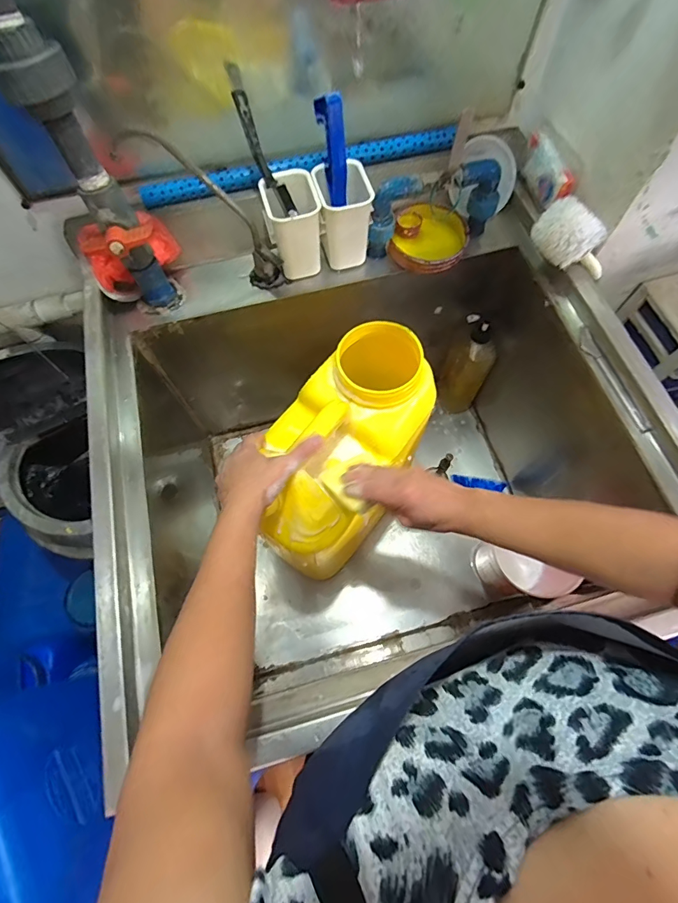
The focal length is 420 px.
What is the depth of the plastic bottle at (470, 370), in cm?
88.8
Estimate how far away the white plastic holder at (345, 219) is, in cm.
60.8
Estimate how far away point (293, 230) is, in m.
0.568
